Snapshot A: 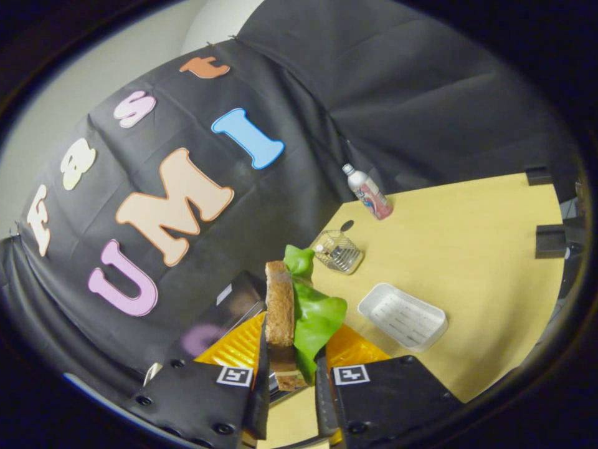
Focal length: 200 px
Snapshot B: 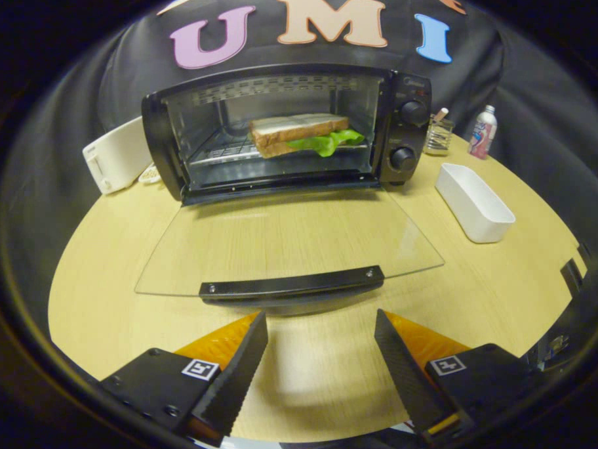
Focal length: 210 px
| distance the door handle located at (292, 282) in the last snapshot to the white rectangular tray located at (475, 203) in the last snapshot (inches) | 8.9 |
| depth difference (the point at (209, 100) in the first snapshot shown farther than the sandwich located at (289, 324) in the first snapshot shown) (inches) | 22.0 |
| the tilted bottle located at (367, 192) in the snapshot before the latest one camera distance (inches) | 19.7 |
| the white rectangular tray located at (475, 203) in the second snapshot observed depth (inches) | 7.3 |
